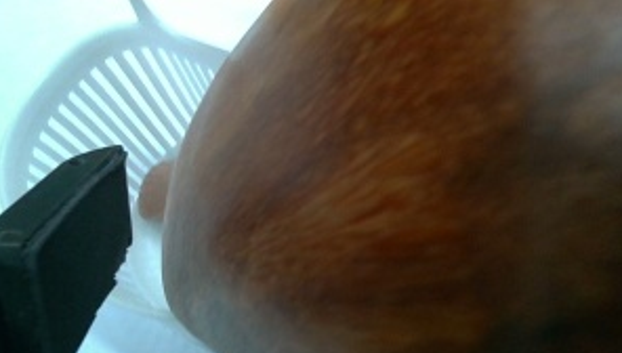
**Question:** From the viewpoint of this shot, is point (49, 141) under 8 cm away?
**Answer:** no

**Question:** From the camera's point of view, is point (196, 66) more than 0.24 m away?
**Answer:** no

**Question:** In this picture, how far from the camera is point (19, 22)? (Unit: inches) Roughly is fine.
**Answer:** 13 in

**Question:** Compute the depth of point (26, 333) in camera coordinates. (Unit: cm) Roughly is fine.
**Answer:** 7 cm

